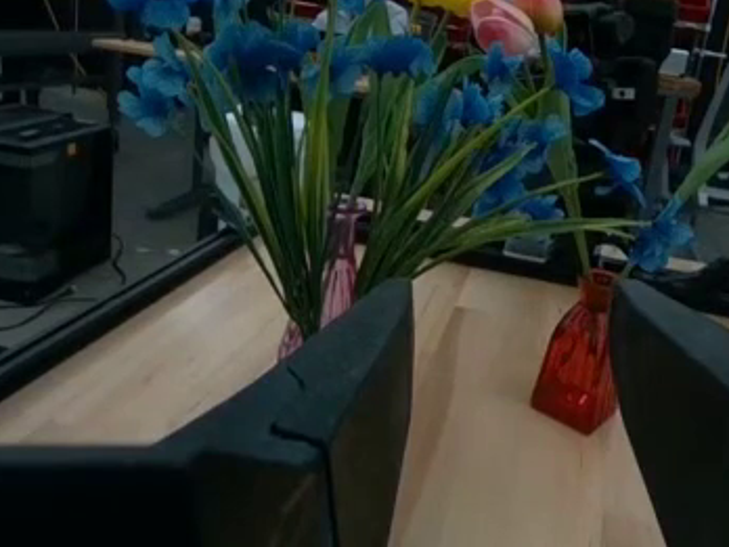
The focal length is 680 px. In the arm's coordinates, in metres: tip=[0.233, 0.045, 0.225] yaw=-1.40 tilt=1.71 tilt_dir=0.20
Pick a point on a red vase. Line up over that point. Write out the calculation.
Red vase: at (581, 369)
Going straight down, the gripper lands: below the image
Gap right in the image ~ 0.106 m
Gap up in the image ~ 0.369 m
Image right, in the arm's axes = (cos(yaw), sin(yaw)) = (cos(-1.40), sin(-1.40)) = (0.170, -0.985)
Image up, in the arm's axes = (-sin(yaw), cos(yaw)) = (0.985, 0.170)
Move = gap right * image right + gap up * image up = 0.106 * (0.170, -0.985) + 0.369 * (0.985, 0.170) = (0.381, -0.042) m
Goal = tip + move = (0.233, 0.045) + (0.381, -0.042) = (0.614, 0.003) m
Length of the move = sqrt(0.381**2 + (-0.042)**2) = 0.383 m
Lined up before the move (within 0.02 m)? 0.383 >= 0.02, so no
